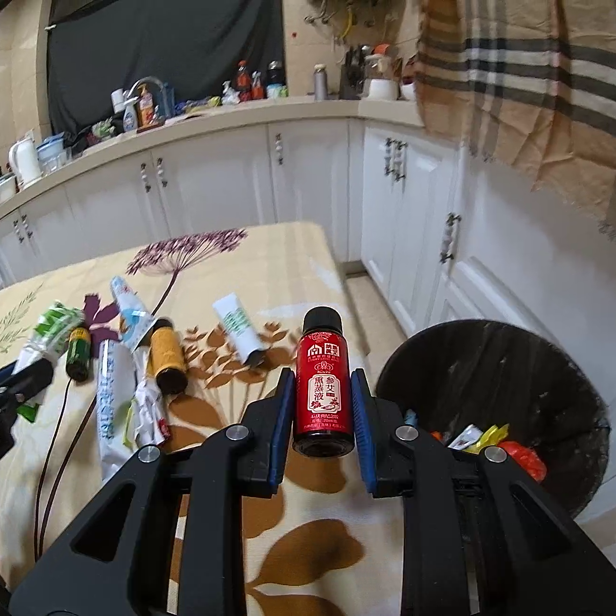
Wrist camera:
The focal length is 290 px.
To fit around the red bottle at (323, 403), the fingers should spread 2.1 cm.
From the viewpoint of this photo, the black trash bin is 34.1 cm away.
